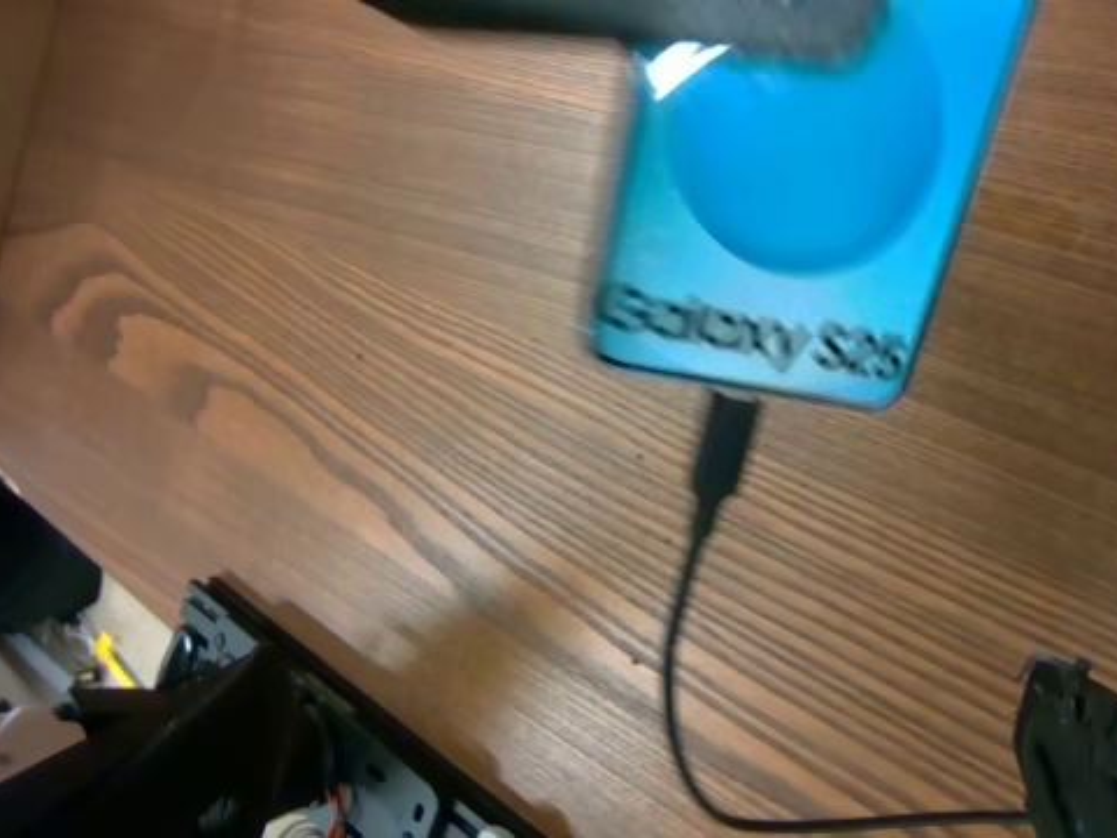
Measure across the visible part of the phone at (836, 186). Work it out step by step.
True size: about 6.4 cm
Endpoints: (627, 150), (964, 208)
Size in the image = sqrt((964 - 627)^2 + (208 - 150)^2) = 342 px
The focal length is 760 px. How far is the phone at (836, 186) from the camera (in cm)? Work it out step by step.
Distance = focal length * true size / size in the image = 760 * 6.4 / 342 = 14.2 cm
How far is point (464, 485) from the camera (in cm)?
41.7
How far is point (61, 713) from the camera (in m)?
0.31
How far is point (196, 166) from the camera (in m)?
0.54
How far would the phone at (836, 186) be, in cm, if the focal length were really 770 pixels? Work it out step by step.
Distance = focal length * true size / size in the image = 770 * 6.4 / 342 = 14.4 cm
